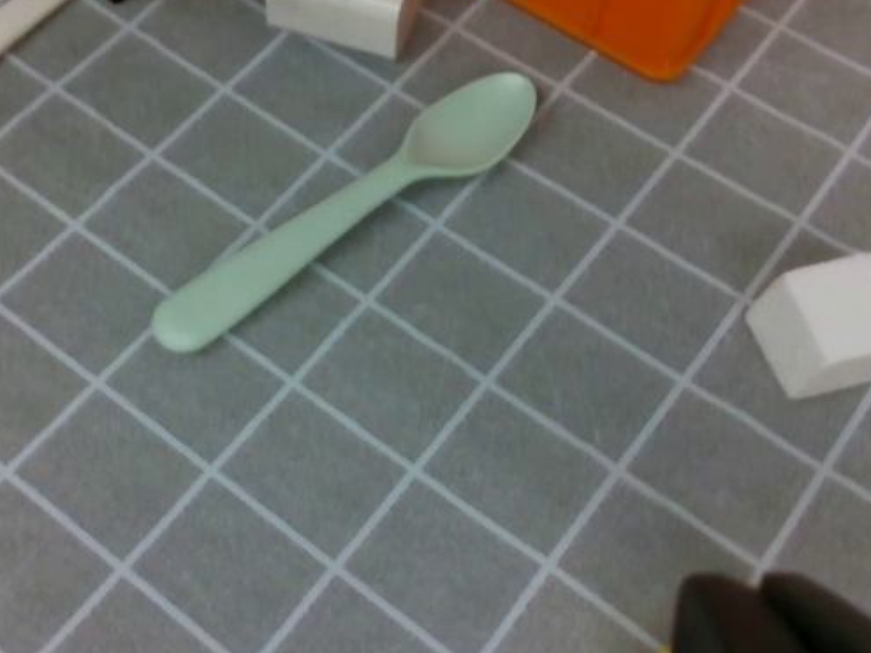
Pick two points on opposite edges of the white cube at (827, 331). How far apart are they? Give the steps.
Real size ≈ 4.1 cm
Edges: (810, 264), (843, 388)
Size in pixels = √((843 - 810)² + (388 - 264)²) = 128 px
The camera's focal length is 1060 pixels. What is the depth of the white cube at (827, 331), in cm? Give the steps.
Depth = focal length · real size / size in pixels = 1060 · 4.1 / 128 = 34.0 cm
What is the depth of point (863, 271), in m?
0.336
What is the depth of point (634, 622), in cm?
31.3
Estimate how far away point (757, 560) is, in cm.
32.2
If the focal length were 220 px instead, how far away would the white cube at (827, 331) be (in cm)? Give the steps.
Depth = focal length · real size / size in pixels = 220 · 4.1 / 128 = 7.0 cm
